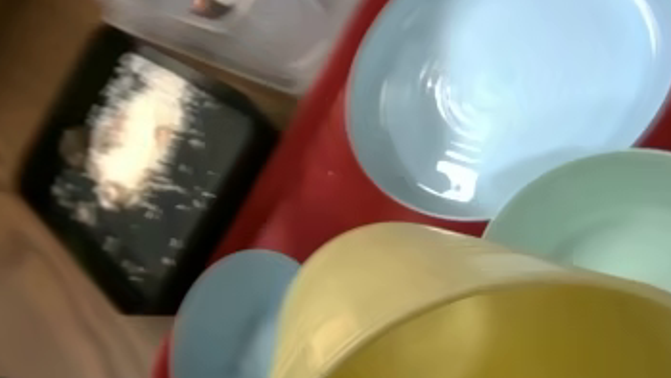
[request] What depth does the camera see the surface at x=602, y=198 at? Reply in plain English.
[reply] Close to 12.3 inches.
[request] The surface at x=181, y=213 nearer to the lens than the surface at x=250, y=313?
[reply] no
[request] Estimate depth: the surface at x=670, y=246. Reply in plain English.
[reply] About 12.2 inches.
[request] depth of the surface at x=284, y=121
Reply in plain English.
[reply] Close to 18.4 inches.
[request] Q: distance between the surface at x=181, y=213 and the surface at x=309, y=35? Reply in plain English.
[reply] Somewhere around 6.8 inches.
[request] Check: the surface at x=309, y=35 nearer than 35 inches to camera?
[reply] yes
